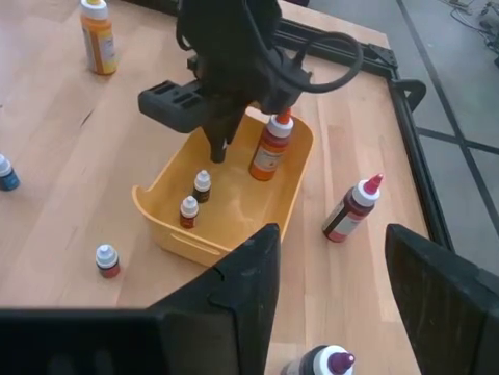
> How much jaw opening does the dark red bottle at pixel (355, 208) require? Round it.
The dark red bottle at pixel (355, 208): about 3 centimetres.
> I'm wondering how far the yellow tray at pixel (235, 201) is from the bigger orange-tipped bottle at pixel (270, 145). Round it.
I get 8 centimetres.
